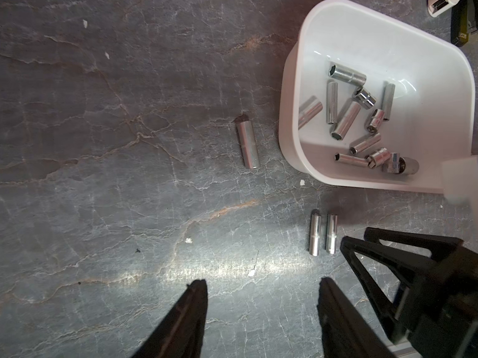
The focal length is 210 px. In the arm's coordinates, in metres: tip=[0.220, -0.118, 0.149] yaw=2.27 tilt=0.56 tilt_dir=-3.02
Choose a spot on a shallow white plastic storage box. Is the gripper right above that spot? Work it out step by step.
Shallow white plastic storage box: pixel (434, 114)
Where the gripper would land: (220, 219)
Gap right in the image ≈ 0.297 m
Gap up in the image ≈ 0.121 m
Image right, in the arm's axes = (cos(yaw), sin(yaw)) = (cos(2.27), sin(2.27)) = (-0.644, 0.765)
Image up, in the arm's axes = (-sin(yaw), cos(yaw)) = (-0.765, -0.644)
Move = gap right * image right + gap up * image up = 0.297 * (-0.644, 0.765) + 0.121 * (-0.765, -0.644) = (-0.284, 0.149) m
New position = tip + move = (0.220, -0.118) + (-0.284, 0.149) = (-0.064, 0.031) m
Length of the move = sqrt((-0.284)^2 + 0.149^2) = 0.321 m
Lined up (within 0.02 m)? 0.321 >= 0.02, so no
